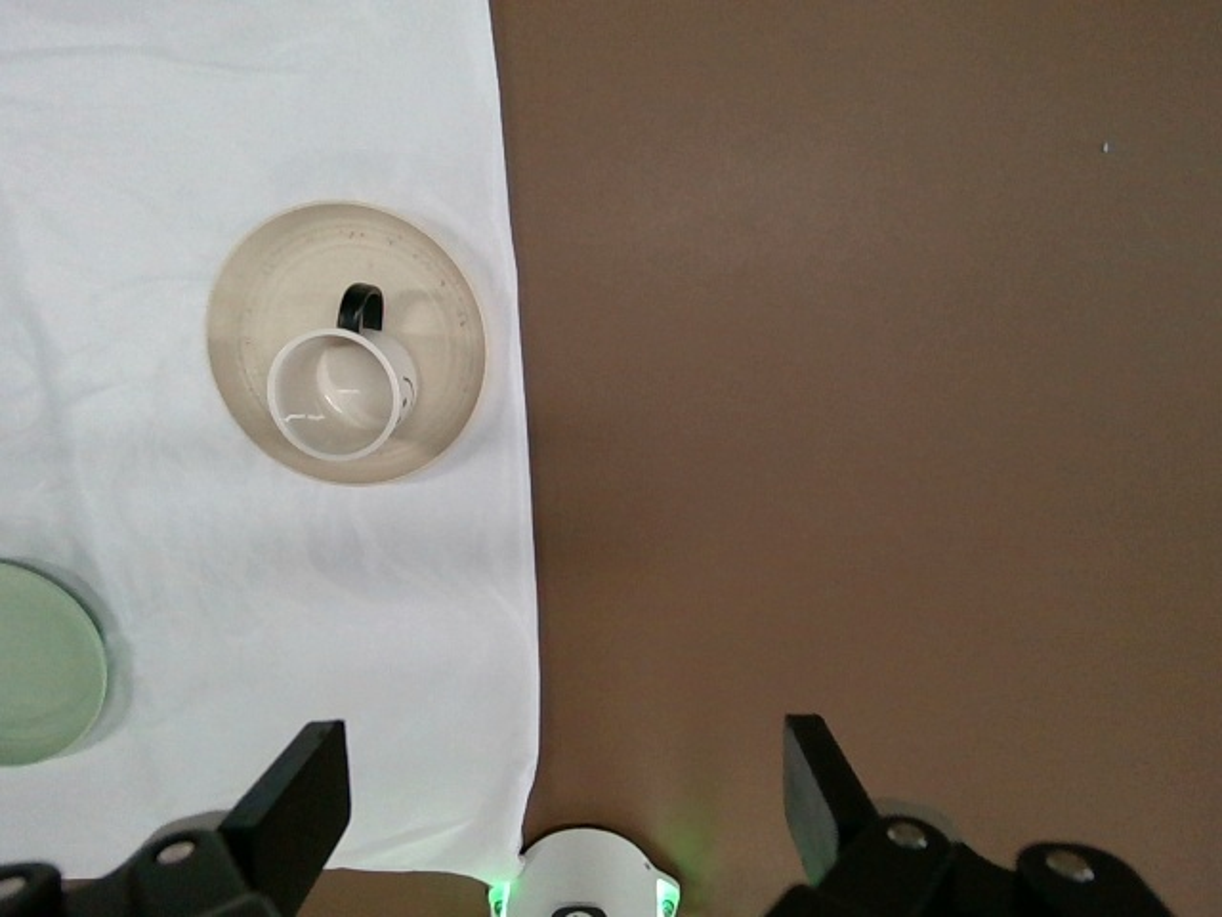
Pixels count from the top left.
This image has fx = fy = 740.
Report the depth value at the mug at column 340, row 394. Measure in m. 0.62m
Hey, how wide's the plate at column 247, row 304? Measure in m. 0.22m
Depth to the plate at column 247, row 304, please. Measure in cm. 60cm
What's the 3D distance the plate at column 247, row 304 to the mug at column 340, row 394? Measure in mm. 101mm
